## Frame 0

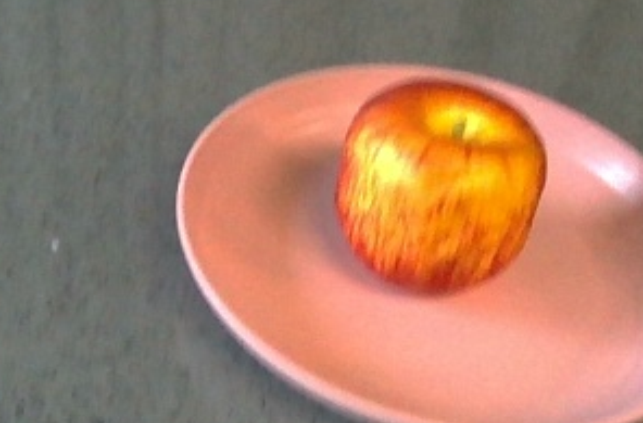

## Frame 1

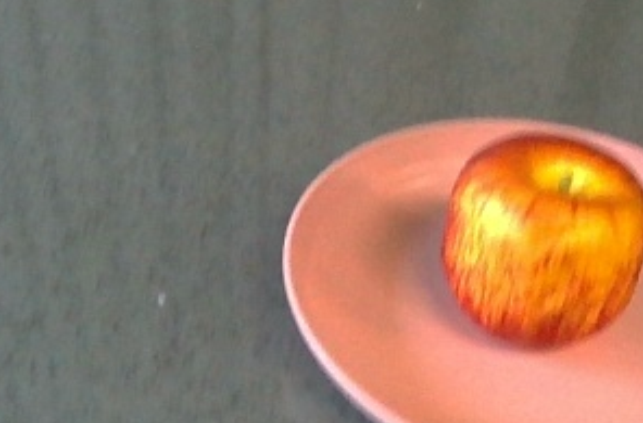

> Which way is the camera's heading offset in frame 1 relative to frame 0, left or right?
left
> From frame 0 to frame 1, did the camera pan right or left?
left
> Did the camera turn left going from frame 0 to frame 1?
yes
